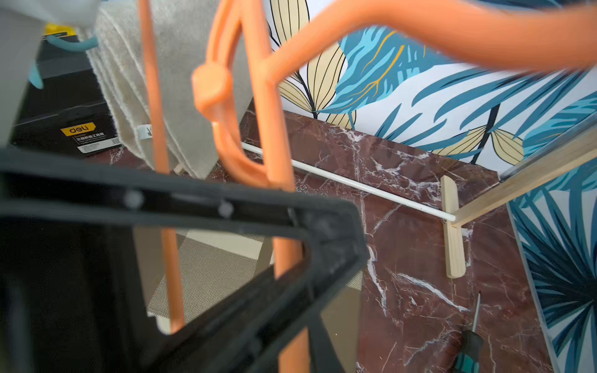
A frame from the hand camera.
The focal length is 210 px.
how far is the hand from the green-handled screwdriver at the finger tips
=> approximately 39.5 cm
